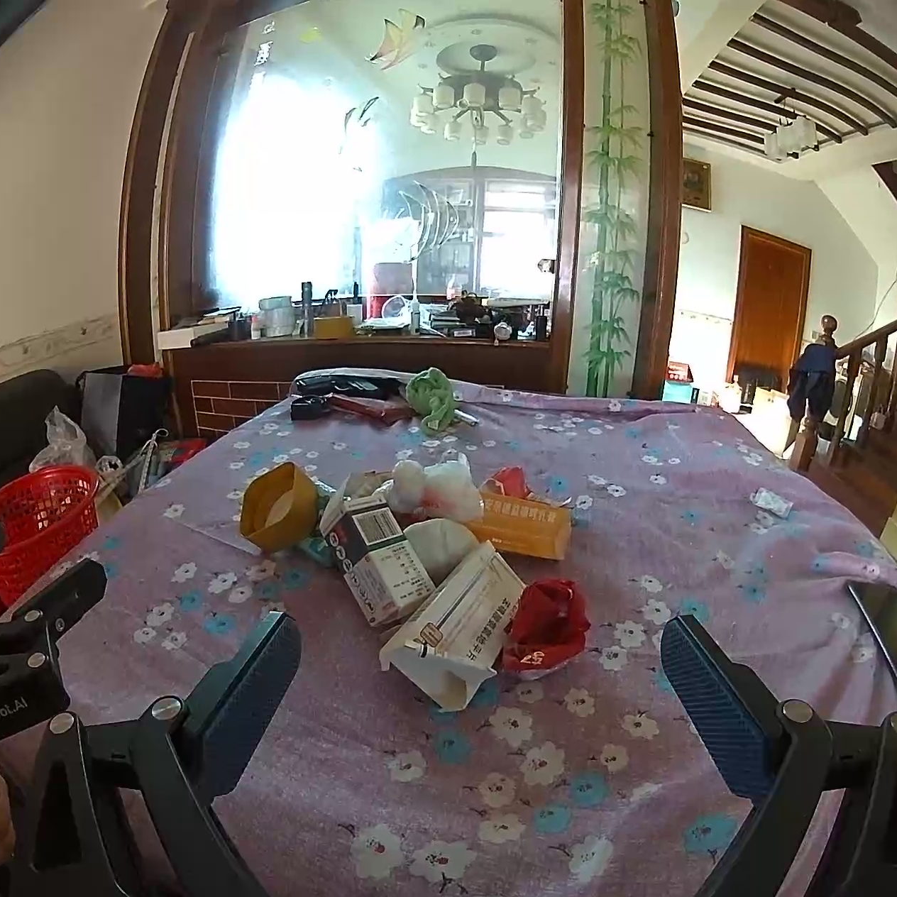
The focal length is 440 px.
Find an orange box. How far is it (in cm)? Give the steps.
Pixel: (518, 526)
Opposite edges: (513, 552), (523, 499)
Span in pixels = √((523 - 513)² + (552 - 499)²) = 54 px
Actual span ≈ 4.5 cm
Distance from the camera = focal length · actual span / span in pixels = 440 · 4.5 / 54 = 36.7 cm
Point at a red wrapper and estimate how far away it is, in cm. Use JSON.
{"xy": [546, 632], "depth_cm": 24.2}
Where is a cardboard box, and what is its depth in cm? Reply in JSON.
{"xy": [479, 590], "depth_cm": 26.7}
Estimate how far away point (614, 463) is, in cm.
55.6
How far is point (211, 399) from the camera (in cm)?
113.4
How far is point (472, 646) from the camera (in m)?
0.241
